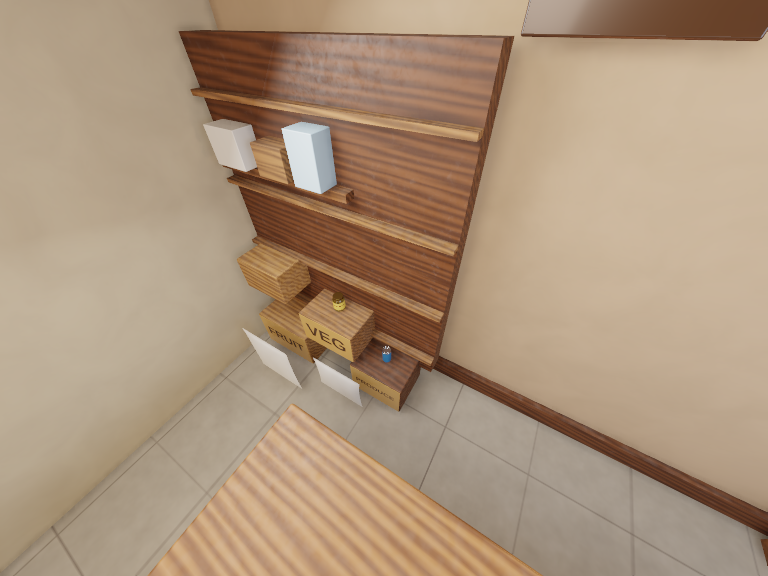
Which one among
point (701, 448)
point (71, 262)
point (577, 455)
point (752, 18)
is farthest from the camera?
point (577, 455)

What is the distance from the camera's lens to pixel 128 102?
1.359 metres

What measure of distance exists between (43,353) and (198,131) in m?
1.430

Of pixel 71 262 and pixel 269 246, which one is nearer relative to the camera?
pixel 71 262

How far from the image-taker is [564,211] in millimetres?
1219

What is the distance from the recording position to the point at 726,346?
1.213 meters

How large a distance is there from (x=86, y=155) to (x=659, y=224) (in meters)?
2.487

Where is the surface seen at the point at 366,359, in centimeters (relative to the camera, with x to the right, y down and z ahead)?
(-13.6, 55.5, 216.9)

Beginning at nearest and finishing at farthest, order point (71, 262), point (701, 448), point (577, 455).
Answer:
point (71, 262) < point (701, 448) < point (577, 455)

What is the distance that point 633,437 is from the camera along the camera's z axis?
5.950ft

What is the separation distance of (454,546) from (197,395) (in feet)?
7.341

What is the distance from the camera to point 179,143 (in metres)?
1.599

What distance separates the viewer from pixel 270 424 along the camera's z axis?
2.156 meters

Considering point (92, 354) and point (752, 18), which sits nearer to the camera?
point (752, 18)

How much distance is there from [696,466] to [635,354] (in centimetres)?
96.9

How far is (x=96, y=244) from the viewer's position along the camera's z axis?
1.444 metres

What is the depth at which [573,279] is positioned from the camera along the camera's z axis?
1.382m

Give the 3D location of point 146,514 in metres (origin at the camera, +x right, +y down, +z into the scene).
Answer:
(-1.508, 1.439, 1.773)

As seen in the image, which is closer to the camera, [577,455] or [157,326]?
[157,326]

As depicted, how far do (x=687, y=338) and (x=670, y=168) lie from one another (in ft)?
2.677

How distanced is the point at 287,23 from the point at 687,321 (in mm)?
2299

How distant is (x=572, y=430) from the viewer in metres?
2.009

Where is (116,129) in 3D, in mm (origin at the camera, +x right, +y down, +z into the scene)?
(-1300, -770, 1356)
